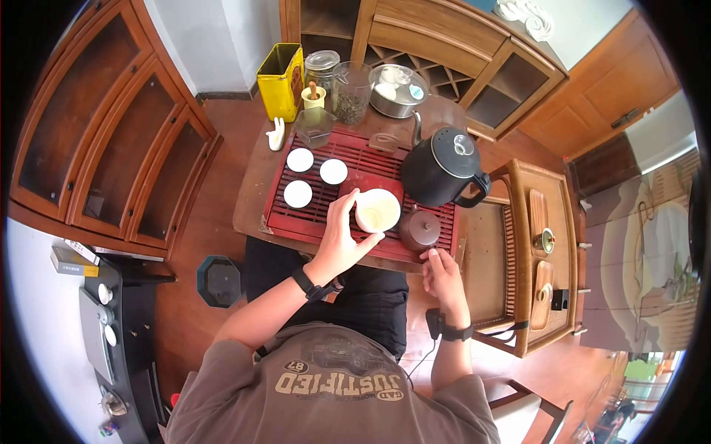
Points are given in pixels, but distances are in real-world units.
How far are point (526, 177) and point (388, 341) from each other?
0.725 meters

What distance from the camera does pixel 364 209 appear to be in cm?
46.1

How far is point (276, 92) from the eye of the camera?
438 millimetres

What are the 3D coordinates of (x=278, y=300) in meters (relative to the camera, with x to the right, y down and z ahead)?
(-0.141, 0.137, 0.372)

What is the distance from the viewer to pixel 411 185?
49.2 centimetres

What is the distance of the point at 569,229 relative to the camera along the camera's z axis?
2.177ft

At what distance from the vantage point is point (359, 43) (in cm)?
85.2

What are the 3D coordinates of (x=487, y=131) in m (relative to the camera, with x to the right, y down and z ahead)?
(0.846, -0.608, 1.239)

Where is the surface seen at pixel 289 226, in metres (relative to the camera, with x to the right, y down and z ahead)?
(-0.141, 0.004, 0.452)

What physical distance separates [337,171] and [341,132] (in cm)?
13.2

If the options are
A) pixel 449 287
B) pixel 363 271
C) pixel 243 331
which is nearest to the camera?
pixel 243 331

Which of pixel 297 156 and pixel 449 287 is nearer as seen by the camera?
pixel 449 287

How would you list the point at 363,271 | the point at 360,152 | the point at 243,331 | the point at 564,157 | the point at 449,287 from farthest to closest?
the point at 564,157
the point at 363,271
the point at 360,152
the point at 449,287
the point at 243,331

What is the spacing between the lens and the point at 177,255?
100.4cm

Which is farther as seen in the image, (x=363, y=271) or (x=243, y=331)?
(x=363, y=271)

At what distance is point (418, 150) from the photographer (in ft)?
1.435

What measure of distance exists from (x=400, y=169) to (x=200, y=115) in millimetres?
1144

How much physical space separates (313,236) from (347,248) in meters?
0.093

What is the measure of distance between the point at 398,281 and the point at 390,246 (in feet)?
0.626

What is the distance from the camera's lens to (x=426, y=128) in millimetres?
619

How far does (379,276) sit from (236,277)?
2.012 ft

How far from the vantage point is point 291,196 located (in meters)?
0.419
